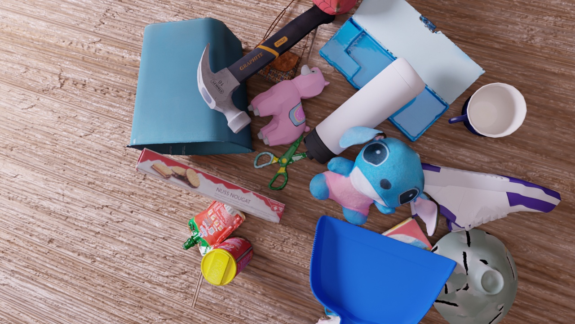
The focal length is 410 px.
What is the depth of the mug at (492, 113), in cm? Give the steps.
Opposite edges: (449, 119), (524, 119)
True size across the view ≈ 12.7 cm
Apparent size = 524 − 449 = 75 px
Depth = focal length × true size ÷ apparent size = 410 × 12.7 ÷ 75 = 69.4 cm
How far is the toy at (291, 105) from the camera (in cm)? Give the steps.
Opposite edges: (260, 128), (326, 85)
True size across the view ≈ 14.9 cm
Apparent size = √((326 − 260)² + (128 − 85)²) = 79 px
Depth = focal length × true size ÷ apparent size = 410 × 14.9 ÷ 79 = 77.3 cm
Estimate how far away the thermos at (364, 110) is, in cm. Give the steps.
Opposite edges: (308, 156), (415, 70)
True size across the view ≈ 24.2 cm
Apparent size = √((415 − 308)² + (156 − 70)²) = 137 px
Depth = focal length × true size ÷ apparent size = 410 × 24.2 ÷ 137 = 72.4 cm
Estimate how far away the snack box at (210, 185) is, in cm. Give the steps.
Opposite edges: (138, 158), (282, 213)
True size across the view ≈ 28.3 cm
Apparent size = √((282 − 138)² + (213 − 158)²) = 154 px
Depth = focal length × true size ÷ apparent size = 410 × 28.3 ÷ 154 = 75.3 cm
